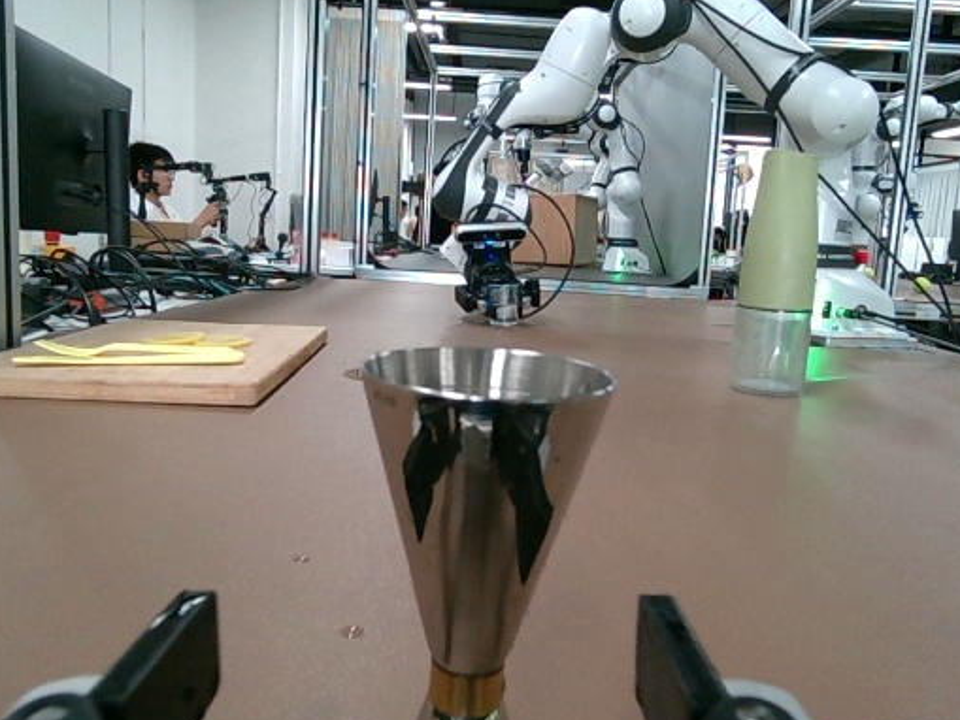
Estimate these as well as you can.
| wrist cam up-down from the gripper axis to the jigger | up 5 cm |
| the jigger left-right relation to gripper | right |
